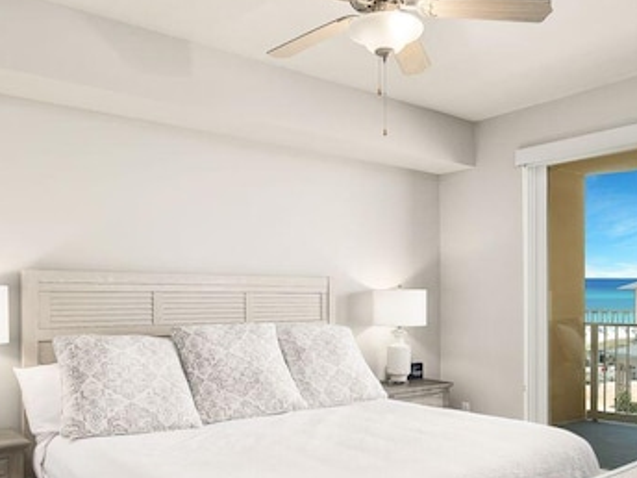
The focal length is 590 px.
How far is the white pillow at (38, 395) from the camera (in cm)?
281.8
